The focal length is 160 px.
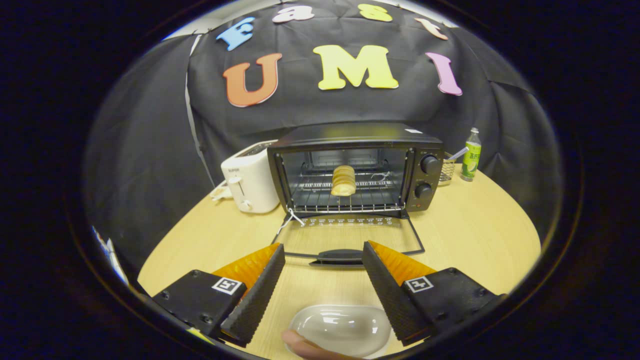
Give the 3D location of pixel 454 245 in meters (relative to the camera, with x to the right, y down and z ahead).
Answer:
(0.251, 0.130, 0.217)

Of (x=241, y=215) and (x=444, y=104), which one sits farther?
(x=444, y=104)

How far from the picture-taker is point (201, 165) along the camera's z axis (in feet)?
2.384

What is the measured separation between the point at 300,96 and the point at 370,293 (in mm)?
752

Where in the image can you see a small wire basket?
[447,172]

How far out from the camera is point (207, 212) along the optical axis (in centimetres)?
41.0

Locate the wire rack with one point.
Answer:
(350, 197)

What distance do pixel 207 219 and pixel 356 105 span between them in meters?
0.704

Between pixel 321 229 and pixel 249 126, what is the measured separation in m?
0.624

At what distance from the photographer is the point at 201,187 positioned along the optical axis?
29.02 inches

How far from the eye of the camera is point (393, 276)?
0.081 m

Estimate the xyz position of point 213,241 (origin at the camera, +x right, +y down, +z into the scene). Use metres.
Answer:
(-0.256, 0.148, 0.300)

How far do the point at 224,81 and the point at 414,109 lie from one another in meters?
0.935

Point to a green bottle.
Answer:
[471, 155]

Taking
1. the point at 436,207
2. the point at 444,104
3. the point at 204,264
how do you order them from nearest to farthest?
the point at 204,264
the point at 436,207
the point at 444,104

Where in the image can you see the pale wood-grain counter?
(475,234)

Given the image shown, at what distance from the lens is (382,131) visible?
1.026ft

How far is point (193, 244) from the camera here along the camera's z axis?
284mm

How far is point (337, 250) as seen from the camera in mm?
234

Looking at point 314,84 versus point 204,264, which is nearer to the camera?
point 204,264

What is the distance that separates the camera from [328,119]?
61.7 centimetres

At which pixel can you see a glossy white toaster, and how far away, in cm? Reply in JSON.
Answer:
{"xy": [249, 180], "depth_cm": 33.6}
